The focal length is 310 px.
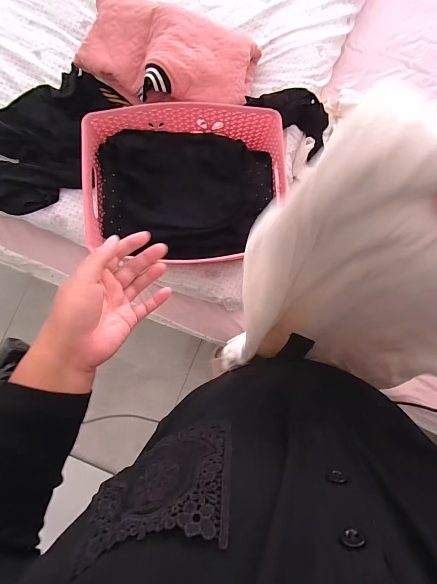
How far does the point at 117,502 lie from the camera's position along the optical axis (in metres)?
0.191

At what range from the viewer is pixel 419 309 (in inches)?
11.30

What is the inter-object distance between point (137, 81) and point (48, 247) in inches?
19.51

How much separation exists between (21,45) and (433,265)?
1.101m

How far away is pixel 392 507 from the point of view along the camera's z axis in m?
0.171

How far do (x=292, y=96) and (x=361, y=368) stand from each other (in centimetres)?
67.8

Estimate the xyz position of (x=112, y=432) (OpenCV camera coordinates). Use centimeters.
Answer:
(-42.6, 56.2, 125.3)

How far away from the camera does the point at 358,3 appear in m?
0.894

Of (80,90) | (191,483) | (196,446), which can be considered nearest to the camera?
(191,483)

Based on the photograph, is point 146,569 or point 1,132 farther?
point 1,132

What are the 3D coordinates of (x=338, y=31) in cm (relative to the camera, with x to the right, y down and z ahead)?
(32.7, -70.7, 84.6)

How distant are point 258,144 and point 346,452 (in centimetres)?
70.0

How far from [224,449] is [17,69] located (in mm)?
1054

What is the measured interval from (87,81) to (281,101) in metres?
0.503

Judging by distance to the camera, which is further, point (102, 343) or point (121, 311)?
point (121, 311)

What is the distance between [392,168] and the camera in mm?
203

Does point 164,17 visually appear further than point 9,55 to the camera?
No

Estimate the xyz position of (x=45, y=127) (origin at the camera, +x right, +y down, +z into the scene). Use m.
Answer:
(-0.417, -0.396, 0.753)

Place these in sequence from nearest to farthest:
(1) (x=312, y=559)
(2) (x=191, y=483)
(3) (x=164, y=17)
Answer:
(1) (x=312, y=559) < (2) (x=191, y=483) < (3) (x=164, y=17)

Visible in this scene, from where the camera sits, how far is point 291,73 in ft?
2.680

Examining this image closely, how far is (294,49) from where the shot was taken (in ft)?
2.720

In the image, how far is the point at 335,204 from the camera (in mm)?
232

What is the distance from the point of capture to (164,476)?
194mm
